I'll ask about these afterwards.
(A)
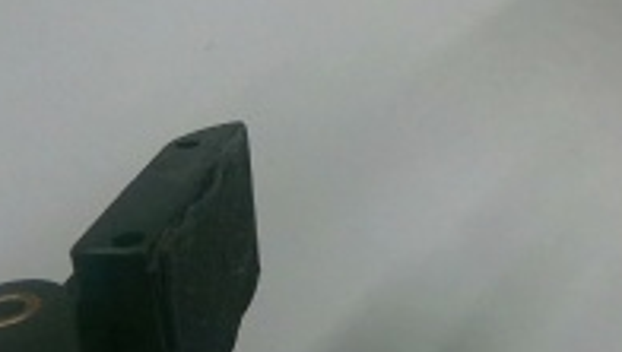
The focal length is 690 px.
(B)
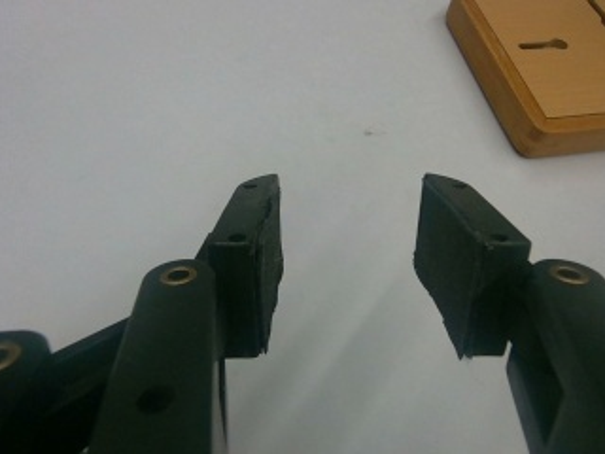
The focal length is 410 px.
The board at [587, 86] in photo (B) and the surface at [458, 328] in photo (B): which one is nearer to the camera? the surface at [458, 328] in photo (B)
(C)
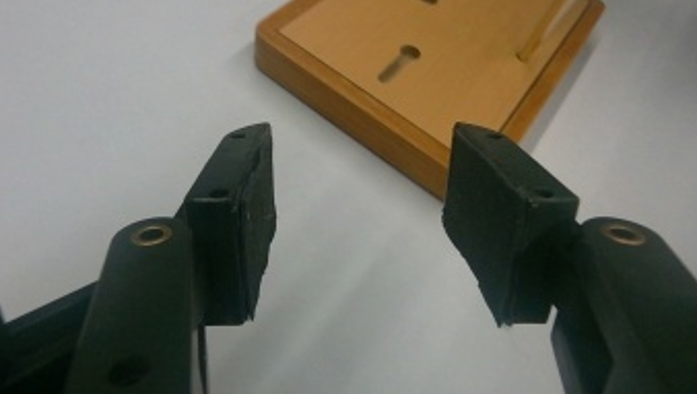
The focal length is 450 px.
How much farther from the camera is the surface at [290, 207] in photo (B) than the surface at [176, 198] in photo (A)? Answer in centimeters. 10.4 cm
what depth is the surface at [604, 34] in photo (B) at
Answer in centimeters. 23.3 cm
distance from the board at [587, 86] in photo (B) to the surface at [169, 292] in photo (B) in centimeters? 23.9 cm
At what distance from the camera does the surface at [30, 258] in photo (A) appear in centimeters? 14.1 cm
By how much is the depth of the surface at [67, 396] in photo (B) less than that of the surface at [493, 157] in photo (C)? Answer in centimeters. 2.6 cm
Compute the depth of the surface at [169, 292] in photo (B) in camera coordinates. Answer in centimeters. 7.3 cm
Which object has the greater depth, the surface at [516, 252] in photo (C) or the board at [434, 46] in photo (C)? the board at [434, 46] in photo (C)
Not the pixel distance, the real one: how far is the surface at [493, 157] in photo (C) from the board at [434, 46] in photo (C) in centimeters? 14.0 cm
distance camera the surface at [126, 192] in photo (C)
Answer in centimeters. 16.6 cm
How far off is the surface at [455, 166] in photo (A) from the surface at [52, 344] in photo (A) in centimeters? 10.5 cm
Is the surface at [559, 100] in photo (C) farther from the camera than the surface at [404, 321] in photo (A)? yes
